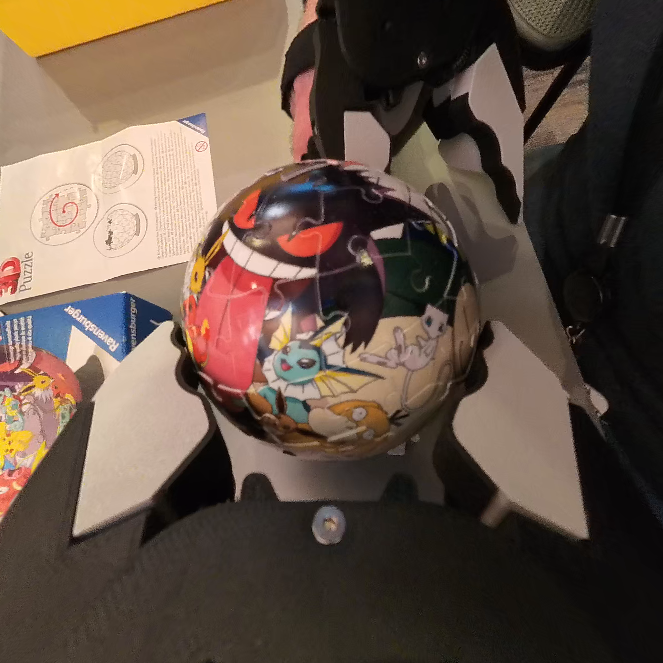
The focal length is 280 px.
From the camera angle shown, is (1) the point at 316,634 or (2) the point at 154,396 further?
(2) the point at 154,396

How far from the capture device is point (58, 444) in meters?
0.07

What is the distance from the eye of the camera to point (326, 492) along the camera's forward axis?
0.599ft

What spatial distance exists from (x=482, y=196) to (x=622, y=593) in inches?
9.33

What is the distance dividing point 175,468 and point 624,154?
225 millimetres

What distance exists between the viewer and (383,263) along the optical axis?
0.08m

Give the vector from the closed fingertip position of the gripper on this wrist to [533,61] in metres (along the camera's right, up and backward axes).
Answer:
(0.128, 0.161, -0.034)

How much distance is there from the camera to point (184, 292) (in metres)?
0.10

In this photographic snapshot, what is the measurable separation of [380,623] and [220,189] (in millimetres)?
282

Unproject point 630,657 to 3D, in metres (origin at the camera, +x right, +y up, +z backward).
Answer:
(0.042, -0.046, -0.039)

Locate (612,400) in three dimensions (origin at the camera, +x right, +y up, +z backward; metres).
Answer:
(0.181, -0.044, -0.179)

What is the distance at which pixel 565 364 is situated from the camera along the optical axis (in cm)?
18.4

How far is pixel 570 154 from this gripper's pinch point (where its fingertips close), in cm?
23.2

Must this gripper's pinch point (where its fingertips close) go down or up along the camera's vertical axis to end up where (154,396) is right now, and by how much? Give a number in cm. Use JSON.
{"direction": "down", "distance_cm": 2.9}

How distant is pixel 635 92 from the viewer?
0.12m

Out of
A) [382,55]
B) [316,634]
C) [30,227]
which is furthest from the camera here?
[30,227]

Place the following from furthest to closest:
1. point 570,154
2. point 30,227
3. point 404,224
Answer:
point 30,227 > point 570,154 > point 404,224

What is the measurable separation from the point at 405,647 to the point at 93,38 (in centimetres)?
51.2

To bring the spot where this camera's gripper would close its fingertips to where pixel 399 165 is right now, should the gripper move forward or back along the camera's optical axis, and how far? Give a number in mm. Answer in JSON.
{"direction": "forward", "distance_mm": 88}

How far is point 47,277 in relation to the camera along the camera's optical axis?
0.24m

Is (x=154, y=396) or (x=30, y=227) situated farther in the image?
(x=30, y=227)

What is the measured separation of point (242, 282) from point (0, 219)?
1.133ft

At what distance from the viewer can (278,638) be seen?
0.124 ft

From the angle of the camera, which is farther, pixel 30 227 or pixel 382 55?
pixel 30 227

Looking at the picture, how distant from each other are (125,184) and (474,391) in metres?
0.32

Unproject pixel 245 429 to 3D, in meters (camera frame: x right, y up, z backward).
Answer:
(-0.031, -0.036, -0.101)

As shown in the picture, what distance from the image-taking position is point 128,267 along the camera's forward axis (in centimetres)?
23.4
